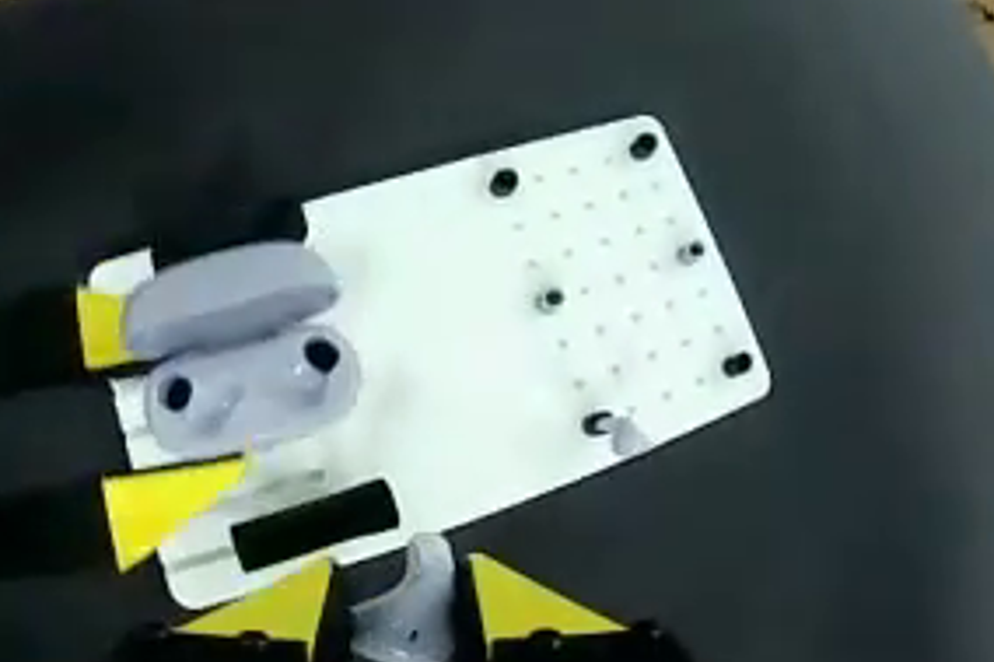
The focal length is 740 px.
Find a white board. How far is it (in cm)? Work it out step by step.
Location: (481, 383)
Edge pixels: (365, 187), (483, 517)
Apparent span = sqrt((483 - 365)**2 + (517 - 187)**2) = 350 px
Physical span ~ 16.0 cm
Distance = focal length * physical span / apparent span = 740 * 16.0 / 350 = 33.8 cm
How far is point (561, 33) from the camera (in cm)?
39.4
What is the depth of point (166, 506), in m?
0.266
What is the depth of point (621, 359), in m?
0.336
